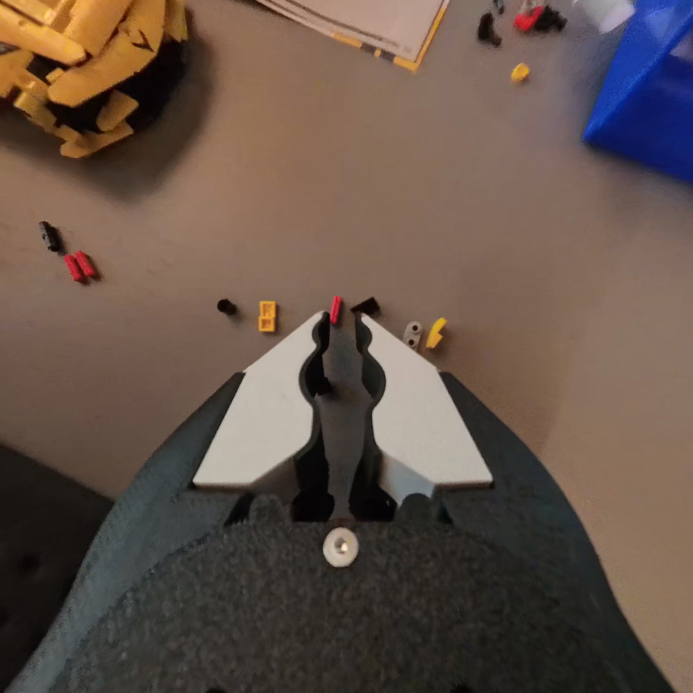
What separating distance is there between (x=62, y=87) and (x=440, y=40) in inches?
8.11

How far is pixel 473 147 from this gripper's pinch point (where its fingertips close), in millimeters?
129

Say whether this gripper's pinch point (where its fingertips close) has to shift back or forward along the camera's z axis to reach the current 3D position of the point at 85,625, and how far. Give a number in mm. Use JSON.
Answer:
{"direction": "back", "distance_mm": 108}

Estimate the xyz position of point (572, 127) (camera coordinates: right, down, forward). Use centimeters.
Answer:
(13.5, -13.1, 17.4)

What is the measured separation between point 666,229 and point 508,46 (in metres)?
0.145

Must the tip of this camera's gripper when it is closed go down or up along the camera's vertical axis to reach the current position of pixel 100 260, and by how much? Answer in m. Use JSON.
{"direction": "up", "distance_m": 0.033}

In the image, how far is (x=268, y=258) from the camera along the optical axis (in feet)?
0.536

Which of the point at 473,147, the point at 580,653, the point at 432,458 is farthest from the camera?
the point at 473,147

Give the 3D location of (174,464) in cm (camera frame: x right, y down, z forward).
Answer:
(-4.0, 2.7, 6.7)

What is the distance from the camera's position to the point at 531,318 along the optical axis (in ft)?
0.531

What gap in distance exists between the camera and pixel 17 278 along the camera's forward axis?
16.0cm

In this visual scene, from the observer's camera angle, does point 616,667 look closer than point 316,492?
Yes

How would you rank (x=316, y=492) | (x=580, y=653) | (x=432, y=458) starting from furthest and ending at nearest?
(x=316, y=492)
(x=432, y=458)
(x=580, y=653)

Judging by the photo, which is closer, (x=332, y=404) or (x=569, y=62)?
(x=332, y=404)

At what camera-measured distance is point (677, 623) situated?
146 mm

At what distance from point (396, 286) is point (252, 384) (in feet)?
0.339

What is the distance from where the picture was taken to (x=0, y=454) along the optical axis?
0.470ft

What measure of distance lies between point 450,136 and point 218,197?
0.462 ft

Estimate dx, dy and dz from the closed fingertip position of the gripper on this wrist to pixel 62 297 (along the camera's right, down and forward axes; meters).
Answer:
(-0.154, -0.011, 0.007)

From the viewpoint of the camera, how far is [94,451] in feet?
0.494

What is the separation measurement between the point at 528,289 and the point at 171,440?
18.1cm

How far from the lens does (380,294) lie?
0.162 meters

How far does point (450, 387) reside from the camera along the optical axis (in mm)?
89

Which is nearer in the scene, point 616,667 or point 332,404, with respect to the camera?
point 616,667

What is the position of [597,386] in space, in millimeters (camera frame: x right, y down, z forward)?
(136, 22, 158)

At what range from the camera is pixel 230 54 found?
0.176 meters

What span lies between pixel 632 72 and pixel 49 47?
0.882 feet
